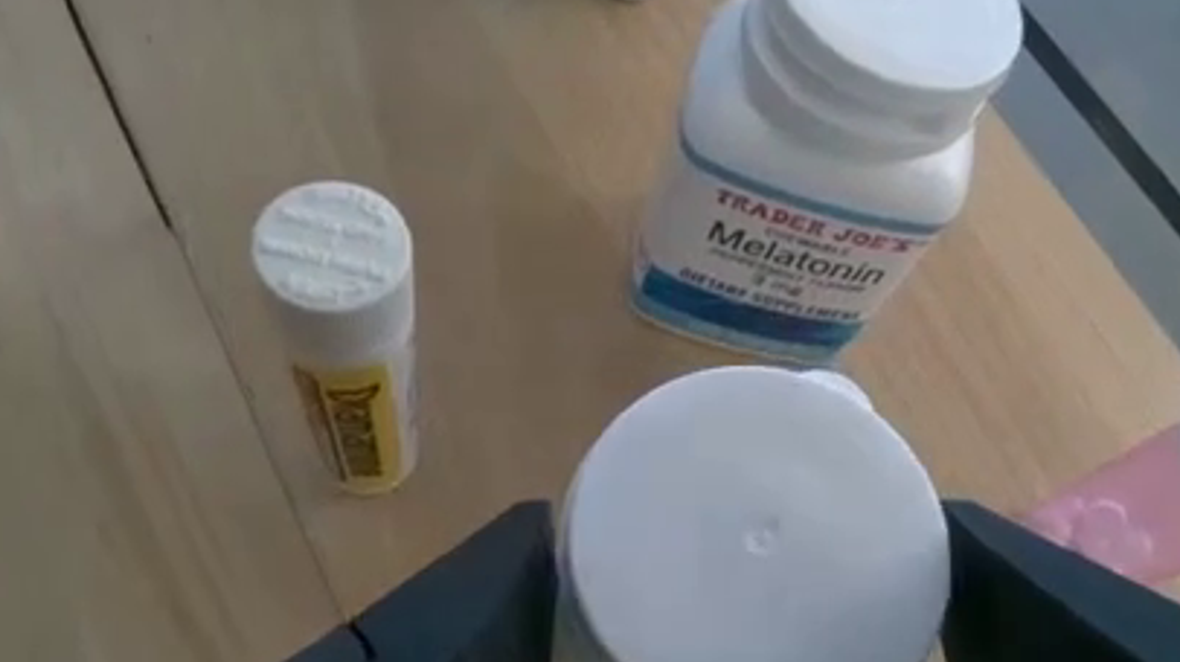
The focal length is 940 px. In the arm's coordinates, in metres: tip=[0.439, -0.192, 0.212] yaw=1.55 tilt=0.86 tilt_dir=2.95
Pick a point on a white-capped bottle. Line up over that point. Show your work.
White-capped bottle: at (754, 579)
Going straight down, the gripper lands at: (757, 538)
Offset right in the picture ≈ -0.006 m
Offset up in the picture ≈ -0.010 m
Picture right, in the arm's axes = (cos(yaw), sin(yaw)) = (cos(1.55), sin(1.55)) = (0.021, 1.000)
Picture up, in the arm's axes = (-sin(yaw), cos(yaw)) = (-1.000, 0.021)
Move = offset right × picture right + offset up × picture up = -0.006 × (0.021, 1.000) + (-0.010) × (-1.000, 0.021) = (0.010, -0.006) m
New position = tip + move = (0.439, -0.192) + (0.010, -0.006) = (0.449, -0.198) m
Distance to move = √(0.010² + (-0.006)²) = 0.012 m
Lined up already (within 0.02 m)? 0.012 < 0.02, so yes
